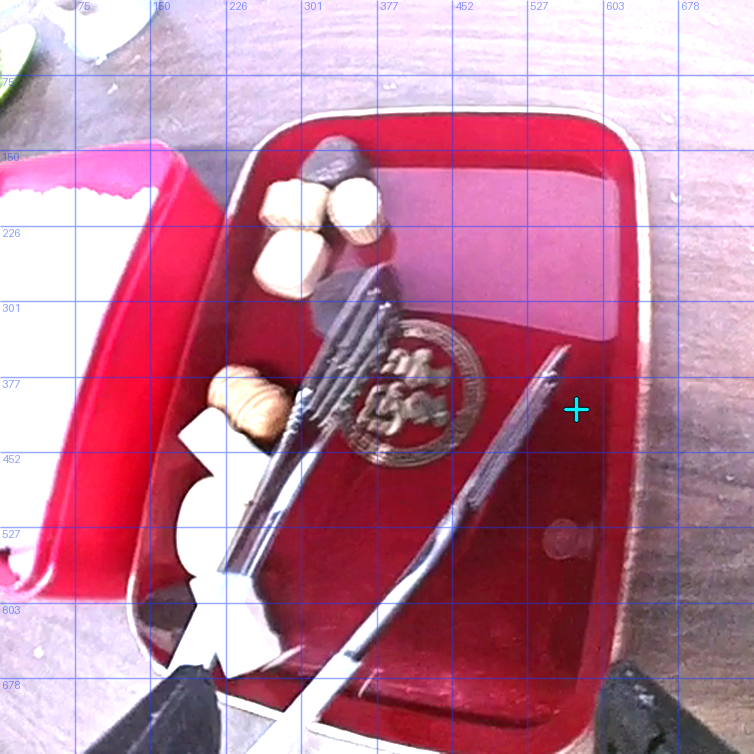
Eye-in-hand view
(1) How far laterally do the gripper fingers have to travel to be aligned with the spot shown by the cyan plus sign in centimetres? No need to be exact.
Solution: 6 cm to the right
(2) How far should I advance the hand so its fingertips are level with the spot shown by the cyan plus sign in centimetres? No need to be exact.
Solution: 11 cm
